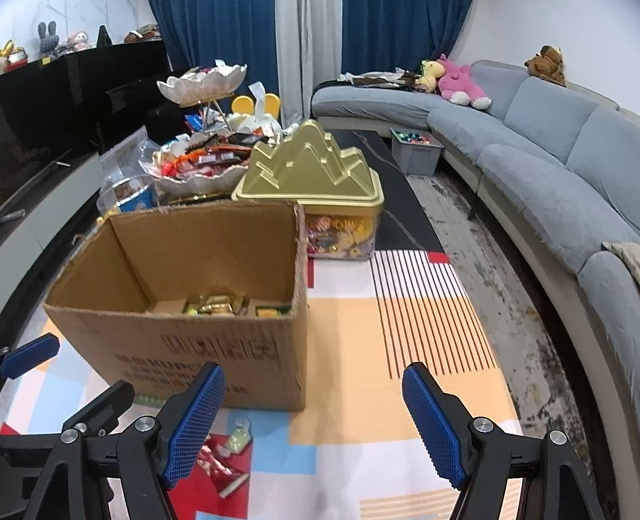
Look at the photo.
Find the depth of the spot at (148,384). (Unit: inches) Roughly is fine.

9

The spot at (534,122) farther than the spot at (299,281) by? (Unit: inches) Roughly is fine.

41

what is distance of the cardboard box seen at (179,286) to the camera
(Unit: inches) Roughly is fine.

13

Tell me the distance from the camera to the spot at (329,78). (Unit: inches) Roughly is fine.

85

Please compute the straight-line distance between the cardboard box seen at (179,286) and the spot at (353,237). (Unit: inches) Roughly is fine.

10

